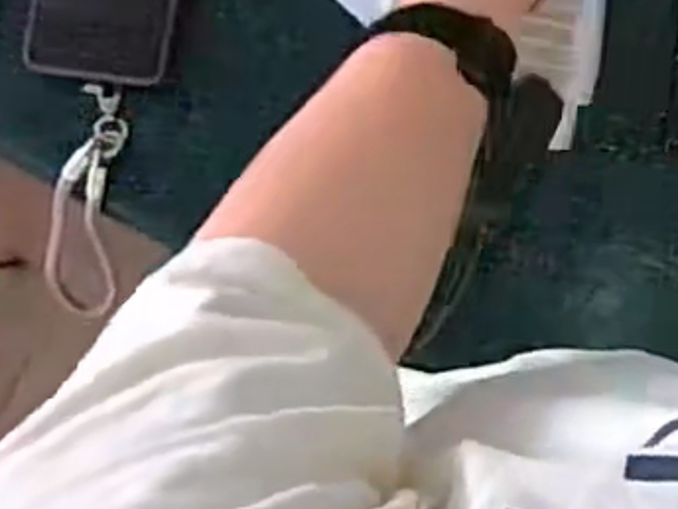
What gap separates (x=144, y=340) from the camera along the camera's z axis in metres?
0.35

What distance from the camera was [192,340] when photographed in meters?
0.34

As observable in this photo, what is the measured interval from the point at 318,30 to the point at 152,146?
113 mm

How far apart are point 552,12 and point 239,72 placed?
0.590ft

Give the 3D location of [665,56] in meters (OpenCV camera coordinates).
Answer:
(0.182, -0.111, 0.617)

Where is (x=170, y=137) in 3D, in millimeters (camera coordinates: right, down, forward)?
(-92, -66, 653)

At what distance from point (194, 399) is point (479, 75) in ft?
0.73

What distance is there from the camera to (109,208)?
65.7cm

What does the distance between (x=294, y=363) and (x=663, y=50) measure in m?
0.37

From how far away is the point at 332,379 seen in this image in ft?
1.09

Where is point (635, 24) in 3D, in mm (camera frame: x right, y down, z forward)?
(164, -128, 614)

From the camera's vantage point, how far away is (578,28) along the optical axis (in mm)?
608

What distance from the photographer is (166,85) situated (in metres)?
0.65

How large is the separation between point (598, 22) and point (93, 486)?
431mm

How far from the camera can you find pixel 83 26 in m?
0.65

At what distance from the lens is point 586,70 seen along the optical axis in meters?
0.61

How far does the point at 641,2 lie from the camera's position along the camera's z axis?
613 mm
